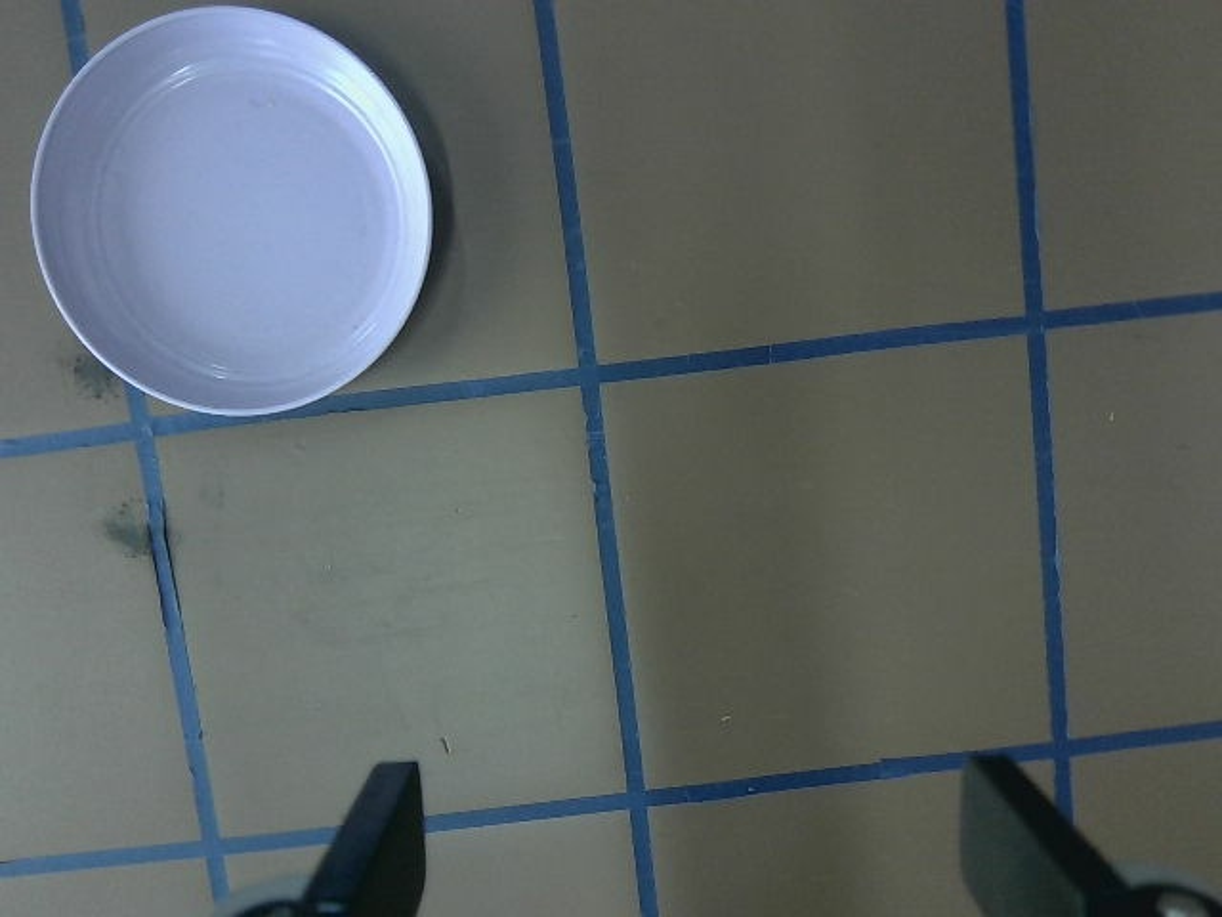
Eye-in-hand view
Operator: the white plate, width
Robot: Somewhere near 19.7 cm.
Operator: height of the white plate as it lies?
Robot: I'd say 2.4 cm.
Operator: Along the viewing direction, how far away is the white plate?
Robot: Approximately 45.8 cm.
